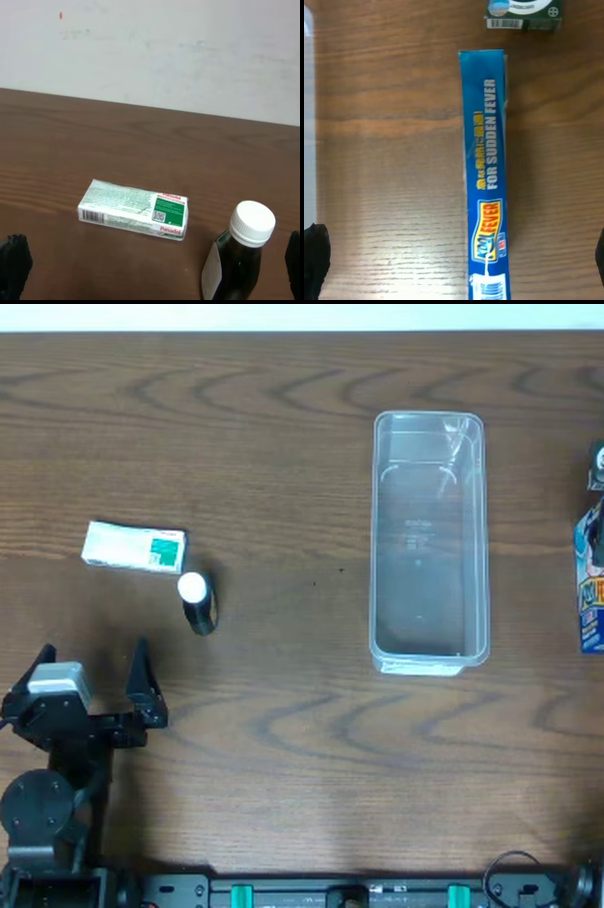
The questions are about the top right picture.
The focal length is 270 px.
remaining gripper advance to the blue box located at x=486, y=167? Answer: Around 5.5 centimetres forward.
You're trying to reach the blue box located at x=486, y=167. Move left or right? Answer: Hmm, right.
